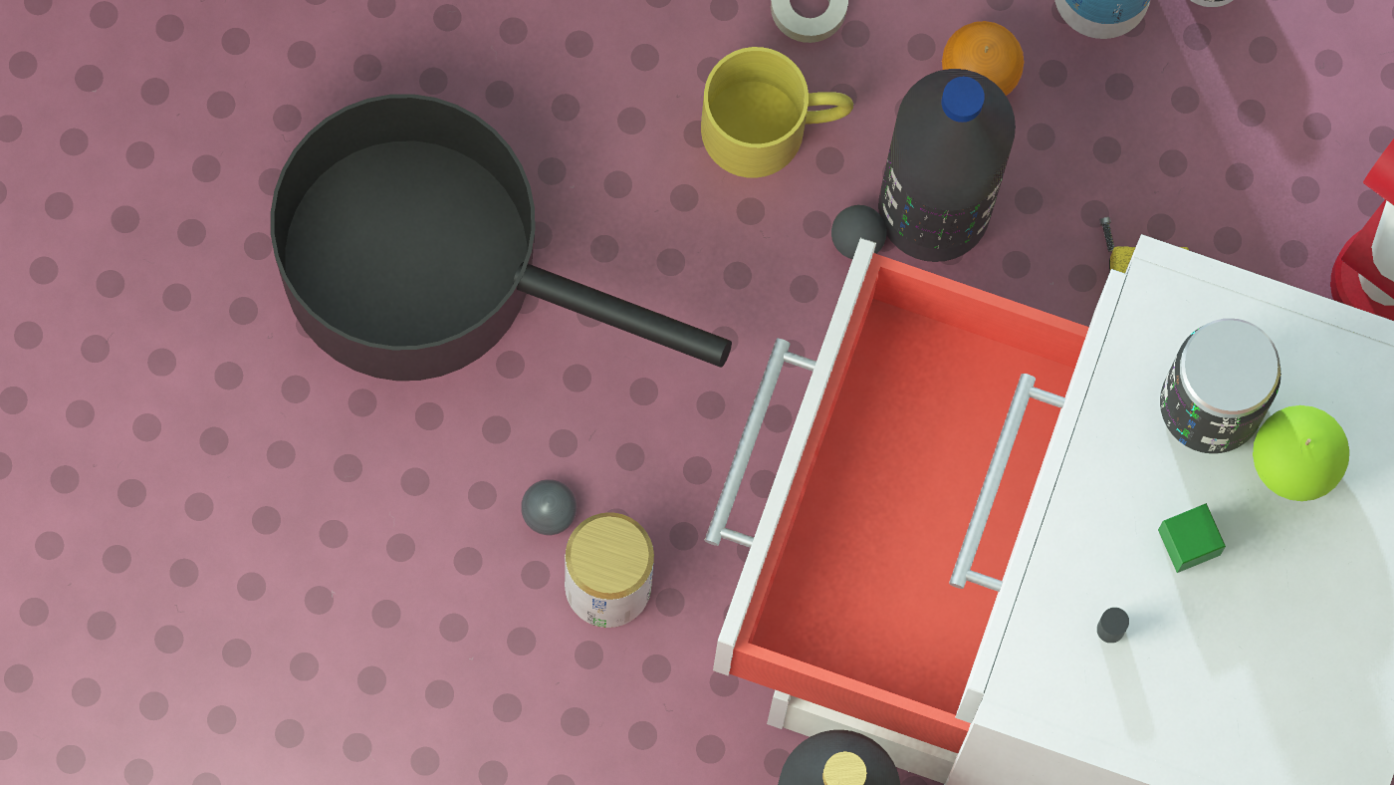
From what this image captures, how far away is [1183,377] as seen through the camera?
3.724 m

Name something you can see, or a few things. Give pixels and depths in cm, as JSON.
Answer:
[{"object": "bolt", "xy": [1107, 232], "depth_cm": 431.3}, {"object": "cap", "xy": [1112, 625], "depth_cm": 377.1}]

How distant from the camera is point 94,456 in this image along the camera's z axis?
4260 millimetres

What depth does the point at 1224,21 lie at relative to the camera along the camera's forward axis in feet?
14.310

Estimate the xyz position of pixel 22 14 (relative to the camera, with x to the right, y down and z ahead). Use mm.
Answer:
(-527, -295, 4338)

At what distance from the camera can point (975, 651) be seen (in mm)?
4080

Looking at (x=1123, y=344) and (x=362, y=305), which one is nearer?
(x=1123, y=344)

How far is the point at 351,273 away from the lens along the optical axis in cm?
429.4

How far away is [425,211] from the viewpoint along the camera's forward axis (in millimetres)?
4306

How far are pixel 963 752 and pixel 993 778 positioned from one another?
6.5 centimetres

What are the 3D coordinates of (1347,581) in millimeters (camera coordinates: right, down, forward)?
(447, 130, 3813)

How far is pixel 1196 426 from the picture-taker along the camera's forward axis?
148.26 inches

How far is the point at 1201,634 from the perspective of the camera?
12.475ft

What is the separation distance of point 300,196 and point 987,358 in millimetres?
562

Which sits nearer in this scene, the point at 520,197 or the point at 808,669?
the point at 808,669

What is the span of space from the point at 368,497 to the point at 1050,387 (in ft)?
1.764

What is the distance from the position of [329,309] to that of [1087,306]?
587mm
